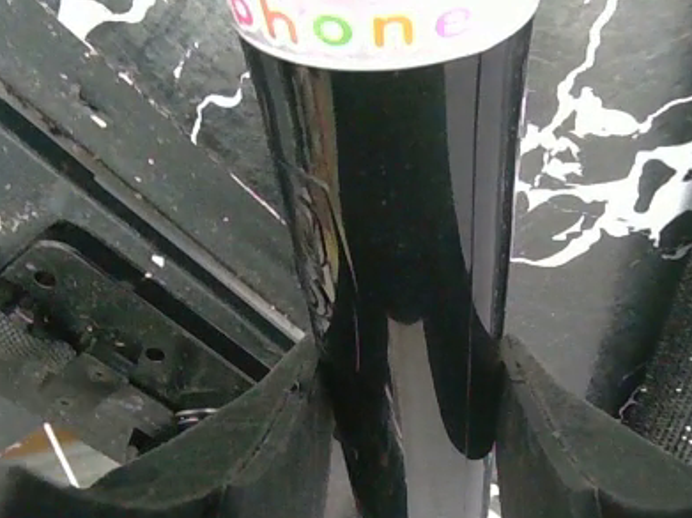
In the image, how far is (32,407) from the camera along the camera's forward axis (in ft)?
0.828

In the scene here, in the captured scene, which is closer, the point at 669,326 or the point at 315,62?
the point at 315,62

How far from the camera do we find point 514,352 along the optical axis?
125 millimetres

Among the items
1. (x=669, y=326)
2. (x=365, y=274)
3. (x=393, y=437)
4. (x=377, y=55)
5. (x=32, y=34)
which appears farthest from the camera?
(x=669, y=326)

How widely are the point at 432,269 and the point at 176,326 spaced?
149mm

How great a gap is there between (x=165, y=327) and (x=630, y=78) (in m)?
0.157

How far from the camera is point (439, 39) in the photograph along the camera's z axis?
6.9 centimetres

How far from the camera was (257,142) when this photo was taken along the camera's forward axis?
0.617 feet

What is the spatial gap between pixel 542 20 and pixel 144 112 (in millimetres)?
105

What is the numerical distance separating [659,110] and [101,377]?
0.194 m

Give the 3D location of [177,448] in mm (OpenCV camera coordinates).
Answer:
(-20, 23, 88)

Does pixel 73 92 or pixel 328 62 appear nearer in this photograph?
pixel 328 62

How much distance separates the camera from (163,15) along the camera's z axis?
0.554ft

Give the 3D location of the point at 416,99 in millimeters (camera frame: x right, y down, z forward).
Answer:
(8, -17, 74)

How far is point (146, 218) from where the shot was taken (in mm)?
214

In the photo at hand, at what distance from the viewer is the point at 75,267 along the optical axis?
21.5cm

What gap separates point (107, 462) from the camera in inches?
10.68

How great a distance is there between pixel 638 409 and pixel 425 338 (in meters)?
0.154

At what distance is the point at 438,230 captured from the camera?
0.088 metres

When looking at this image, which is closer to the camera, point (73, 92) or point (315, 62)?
point (315, 62)

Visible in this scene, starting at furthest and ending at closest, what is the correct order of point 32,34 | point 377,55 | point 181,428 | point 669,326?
1. point 181,428
2. point 669,326
3. point 32,34
4. point 377,55

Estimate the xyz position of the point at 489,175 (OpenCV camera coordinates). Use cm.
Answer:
(1.8, -1.1, 8.7)

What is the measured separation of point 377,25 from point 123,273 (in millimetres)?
167
